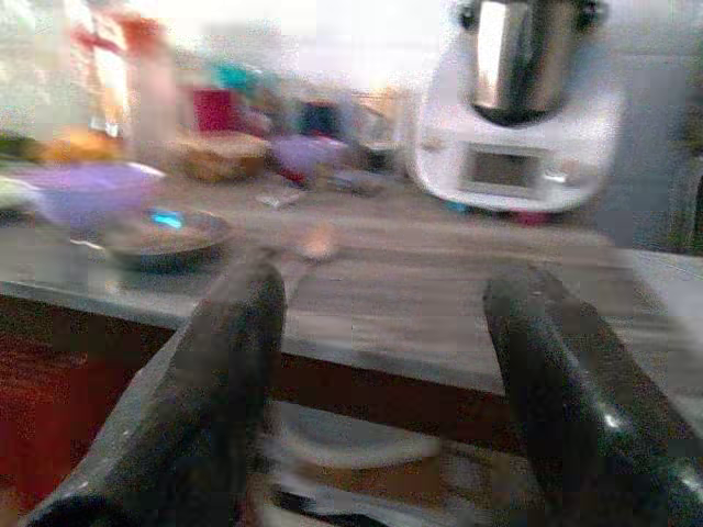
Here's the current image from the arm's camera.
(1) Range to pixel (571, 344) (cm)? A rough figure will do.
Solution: 7 cm
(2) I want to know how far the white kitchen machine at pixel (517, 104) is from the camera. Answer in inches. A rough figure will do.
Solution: 25 in
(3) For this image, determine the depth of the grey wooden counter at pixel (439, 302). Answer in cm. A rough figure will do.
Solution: 37 cm
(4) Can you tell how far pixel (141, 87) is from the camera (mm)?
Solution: 658 mm
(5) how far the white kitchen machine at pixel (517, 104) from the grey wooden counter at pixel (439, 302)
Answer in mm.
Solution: 413 mm
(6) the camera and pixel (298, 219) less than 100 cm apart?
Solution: yes
